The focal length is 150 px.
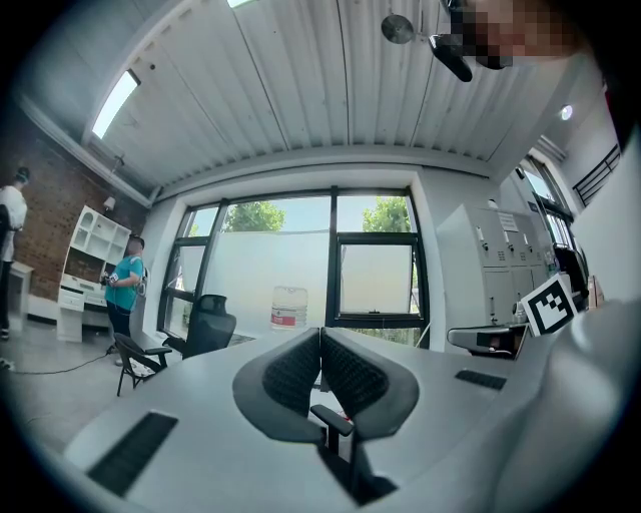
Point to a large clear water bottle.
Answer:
[287,308]

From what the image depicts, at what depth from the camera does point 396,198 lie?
1.902m

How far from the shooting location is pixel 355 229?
1834 millimetres

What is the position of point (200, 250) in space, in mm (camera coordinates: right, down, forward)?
(-2019, -84, 2164)

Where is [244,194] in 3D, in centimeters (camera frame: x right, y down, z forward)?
(-124.0, -100.2, 223.1)

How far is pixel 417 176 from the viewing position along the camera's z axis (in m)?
1.569

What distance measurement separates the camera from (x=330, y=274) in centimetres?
155.3

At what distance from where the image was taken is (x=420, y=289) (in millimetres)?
1429

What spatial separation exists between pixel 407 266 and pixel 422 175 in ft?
3.743

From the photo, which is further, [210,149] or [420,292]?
[210,149]

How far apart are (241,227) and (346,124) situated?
2.006 metres

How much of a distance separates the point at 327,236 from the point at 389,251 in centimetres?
77.2

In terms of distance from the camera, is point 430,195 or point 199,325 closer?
point 199,325

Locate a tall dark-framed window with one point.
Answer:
(336, 251)

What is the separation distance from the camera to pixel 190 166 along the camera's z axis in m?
1.889

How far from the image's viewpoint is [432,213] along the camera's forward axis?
1369mm

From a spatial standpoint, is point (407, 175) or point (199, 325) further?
point (407, 175)

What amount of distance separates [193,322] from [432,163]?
3329 millimetres

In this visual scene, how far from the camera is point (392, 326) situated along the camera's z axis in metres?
1.366
